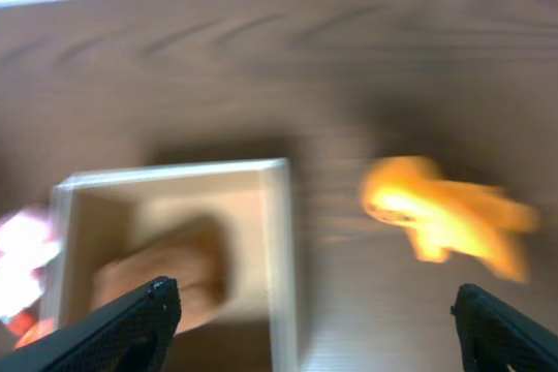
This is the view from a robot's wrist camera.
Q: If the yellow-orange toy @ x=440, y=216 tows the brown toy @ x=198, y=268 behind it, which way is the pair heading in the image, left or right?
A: right
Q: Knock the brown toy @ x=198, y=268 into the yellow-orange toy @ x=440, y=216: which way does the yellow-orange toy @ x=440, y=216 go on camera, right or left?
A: right
